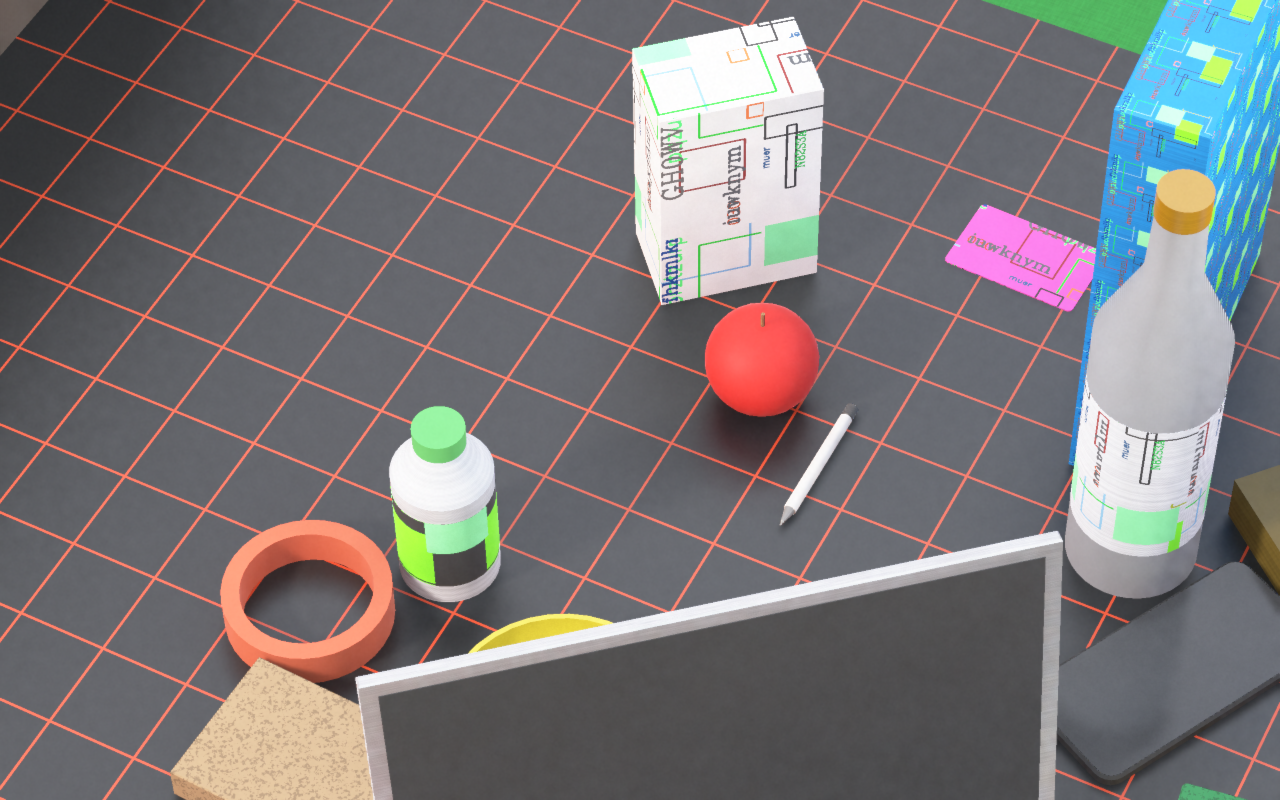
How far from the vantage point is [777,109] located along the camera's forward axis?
208.5 centimetres

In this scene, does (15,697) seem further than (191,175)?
No

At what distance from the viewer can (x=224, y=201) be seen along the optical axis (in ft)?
7.39

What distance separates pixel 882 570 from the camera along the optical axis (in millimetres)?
1784

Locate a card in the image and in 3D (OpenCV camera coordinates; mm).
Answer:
[1024,257], at (236, -87, 2212)

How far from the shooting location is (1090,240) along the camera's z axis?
222.2cm

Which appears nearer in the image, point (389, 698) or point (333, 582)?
point (389, 698)

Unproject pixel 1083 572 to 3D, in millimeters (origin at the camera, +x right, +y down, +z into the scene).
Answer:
(252, 98, 2055)

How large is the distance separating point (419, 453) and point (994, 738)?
35.3 centimetres

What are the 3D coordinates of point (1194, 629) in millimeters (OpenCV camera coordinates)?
(311, 129, 2026)

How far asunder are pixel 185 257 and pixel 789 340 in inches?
15.39

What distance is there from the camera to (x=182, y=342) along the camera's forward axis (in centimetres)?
217.9

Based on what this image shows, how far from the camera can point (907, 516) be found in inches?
82.24

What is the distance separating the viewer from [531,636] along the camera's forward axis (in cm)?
200.5

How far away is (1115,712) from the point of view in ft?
6.53

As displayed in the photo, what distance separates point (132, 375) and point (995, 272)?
527 mm

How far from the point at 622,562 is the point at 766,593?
0.993 ft

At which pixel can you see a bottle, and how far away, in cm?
(1152, 407), 191.8 cm

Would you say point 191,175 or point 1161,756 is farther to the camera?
point 191,175
